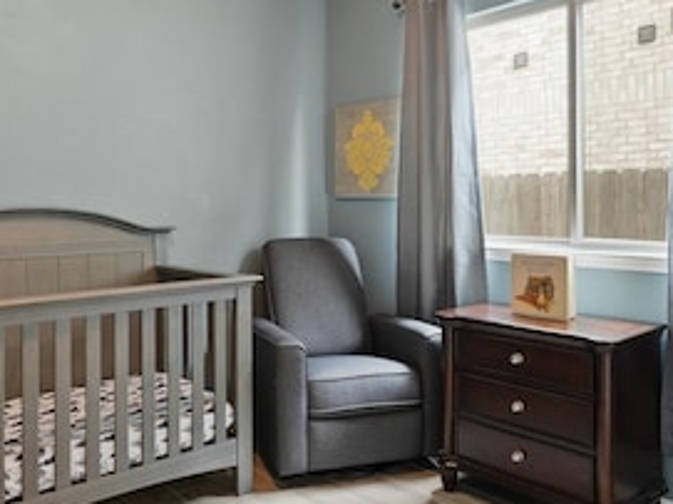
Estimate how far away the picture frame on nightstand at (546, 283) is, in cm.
231.6
